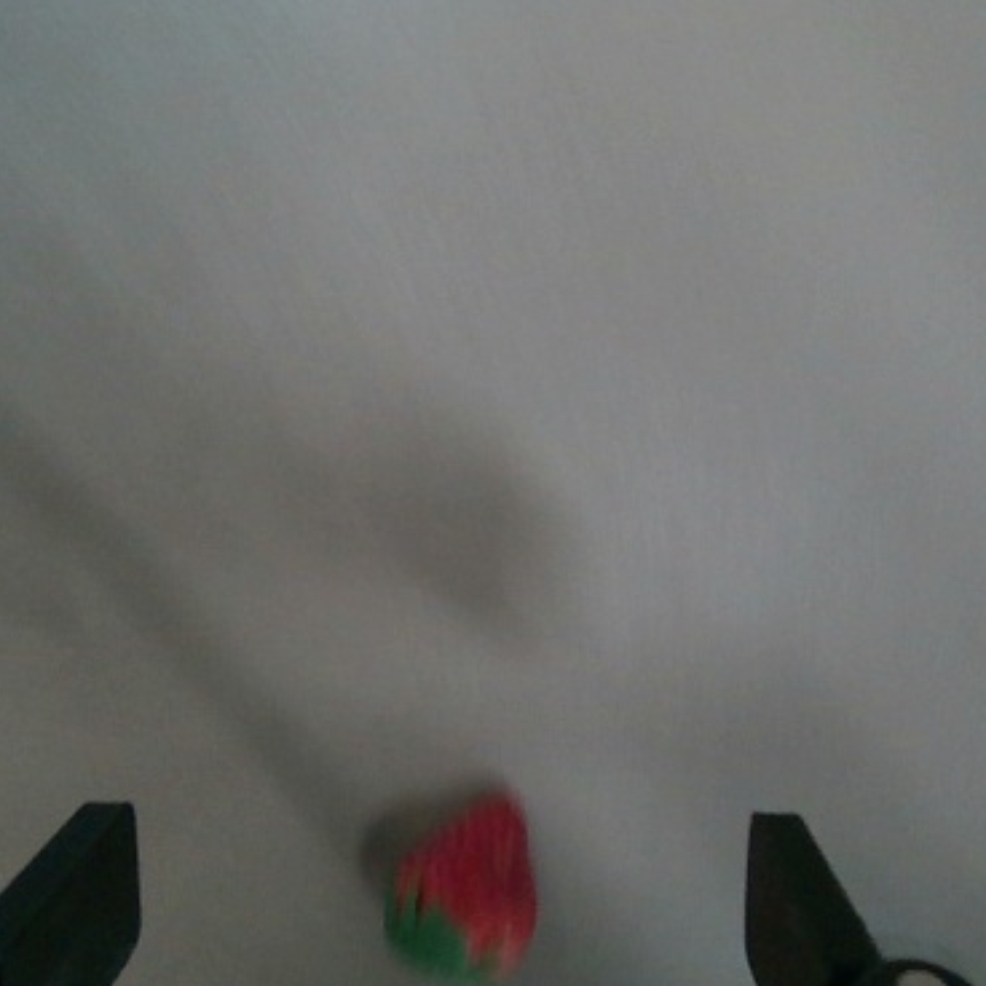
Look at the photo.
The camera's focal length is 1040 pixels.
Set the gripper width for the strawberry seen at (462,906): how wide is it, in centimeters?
3.0 cm

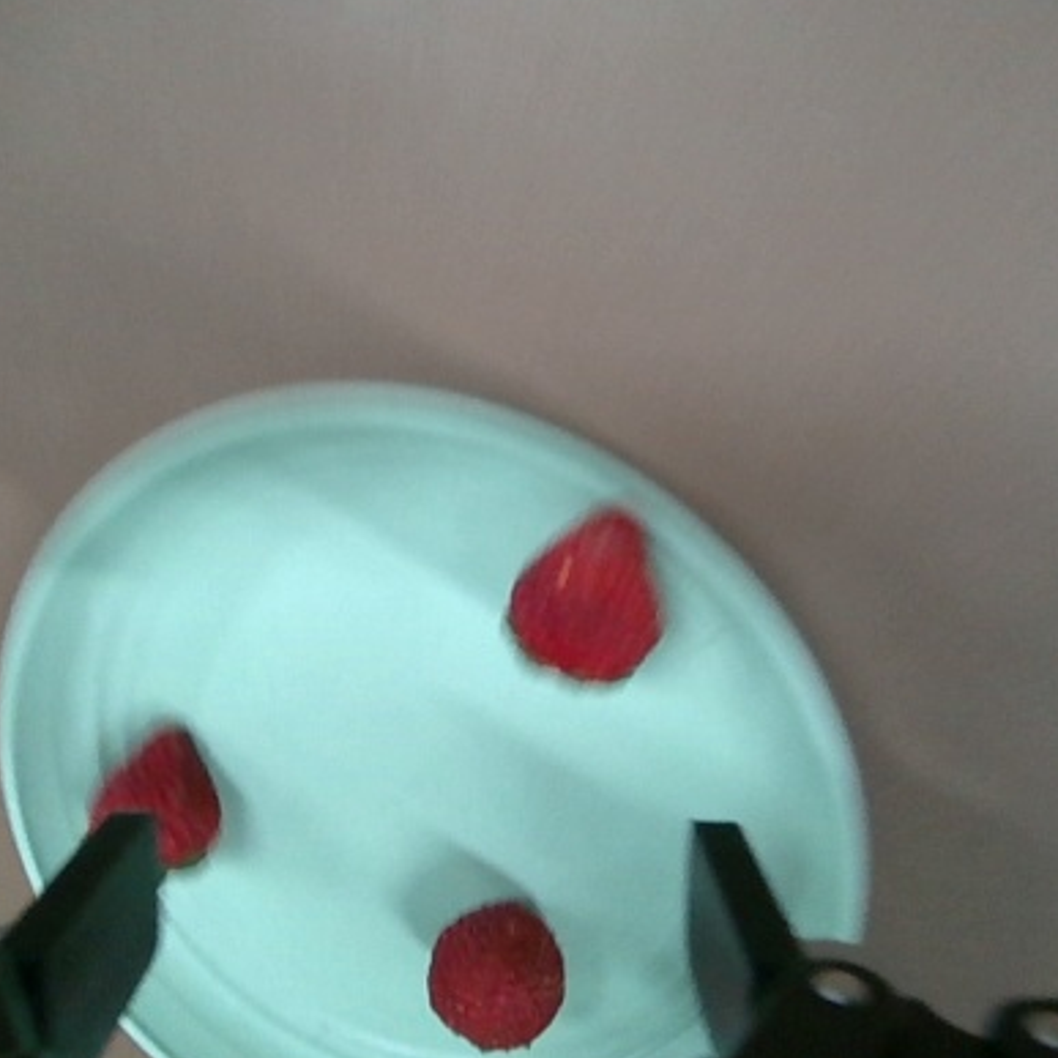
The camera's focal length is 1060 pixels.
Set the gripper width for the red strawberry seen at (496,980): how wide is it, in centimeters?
3.1 cm

